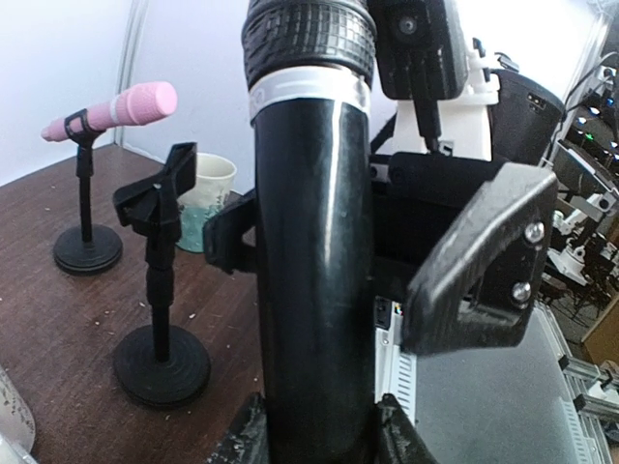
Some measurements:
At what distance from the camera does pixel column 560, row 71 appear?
about 0.493 meters
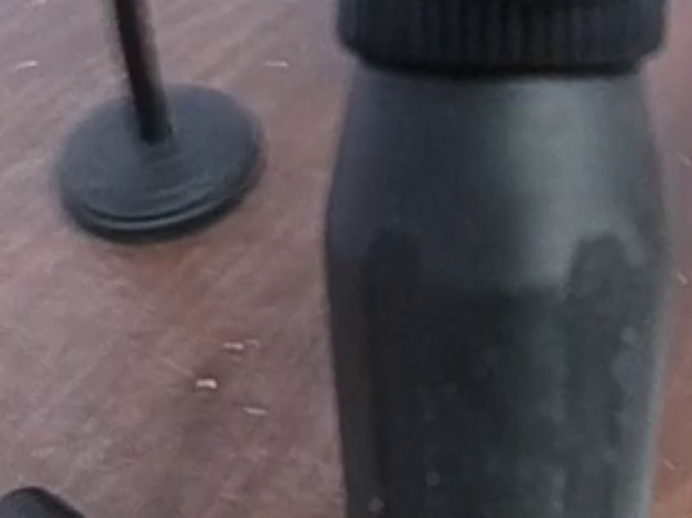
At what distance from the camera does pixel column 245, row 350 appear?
about 0.351 meters
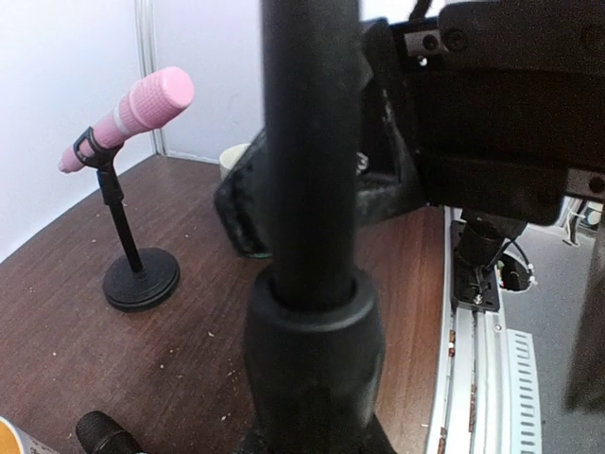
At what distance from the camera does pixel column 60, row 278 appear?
about 0.378 meters
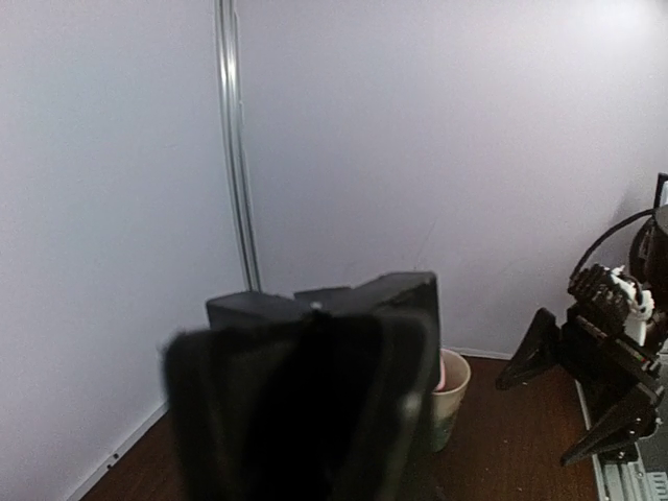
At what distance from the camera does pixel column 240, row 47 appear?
about 0.638 meters
